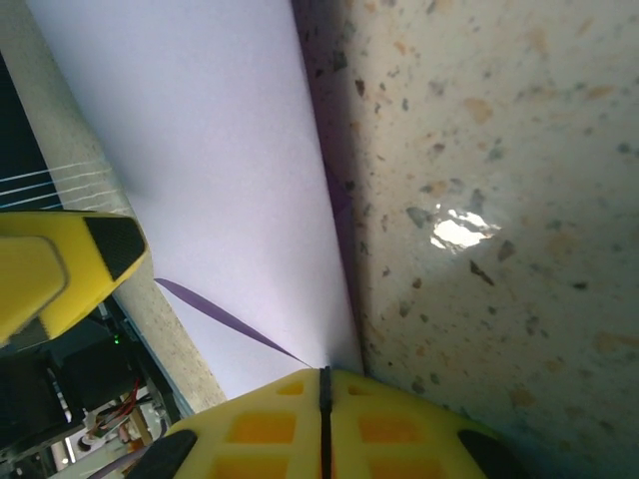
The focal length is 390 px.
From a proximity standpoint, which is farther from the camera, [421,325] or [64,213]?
[64,213]

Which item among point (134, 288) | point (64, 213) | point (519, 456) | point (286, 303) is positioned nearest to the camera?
point (519, 456)

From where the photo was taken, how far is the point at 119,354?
15.73 inches

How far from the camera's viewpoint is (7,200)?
562 mm

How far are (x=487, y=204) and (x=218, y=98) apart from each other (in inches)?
2.19

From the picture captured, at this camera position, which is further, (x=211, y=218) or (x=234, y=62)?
(x=211, y=218)

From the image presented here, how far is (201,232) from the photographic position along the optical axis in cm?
11.2

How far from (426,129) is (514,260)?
0.068 ft

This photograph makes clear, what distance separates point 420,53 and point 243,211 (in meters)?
0.052

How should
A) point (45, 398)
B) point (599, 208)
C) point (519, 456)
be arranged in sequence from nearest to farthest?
1. point (599, 208)
2. point (519, 456)
3. point (45, 398)

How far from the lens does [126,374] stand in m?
0.399

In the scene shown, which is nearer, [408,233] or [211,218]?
[408,233]

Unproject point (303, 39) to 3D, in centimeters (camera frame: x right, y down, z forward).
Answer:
(-0.3, -3.4, 6.4)

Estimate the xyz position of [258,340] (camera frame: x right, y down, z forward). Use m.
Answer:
(-0.019, 0.029, 0.115)

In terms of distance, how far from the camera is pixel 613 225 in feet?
0.129

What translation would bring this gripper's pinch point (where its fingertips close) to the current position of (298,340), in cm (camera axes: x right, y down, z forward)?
(-0.7, -1.1, 0.3)

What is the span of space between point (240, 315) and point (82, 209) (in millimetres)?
354

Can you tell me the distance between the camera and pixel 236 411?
6.9cm

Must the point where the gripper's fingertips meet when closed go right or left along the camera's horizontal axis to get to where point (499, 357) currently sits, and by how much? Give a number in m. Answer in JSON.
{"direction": "right", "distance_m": 0.025}

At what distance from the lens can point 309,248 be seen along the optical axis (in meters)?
0.076

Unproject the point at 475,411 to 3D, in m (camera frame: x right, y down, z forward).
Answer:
(0.026, 0.028, 0.064)

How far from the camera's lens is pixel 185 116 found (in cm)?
9.1

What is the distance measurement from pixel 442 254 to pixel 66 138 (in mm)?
347

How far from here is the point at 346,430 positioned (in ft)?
0.204

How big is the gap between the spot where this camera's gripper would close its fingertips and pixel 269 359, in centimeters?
2.8

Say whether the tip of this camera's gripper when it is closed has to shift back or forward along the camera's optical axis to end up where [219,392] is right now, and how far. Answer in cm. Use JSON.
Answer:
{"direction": "forward", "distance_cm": 11.3}

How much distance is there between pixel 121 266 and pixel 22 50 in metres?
0.293
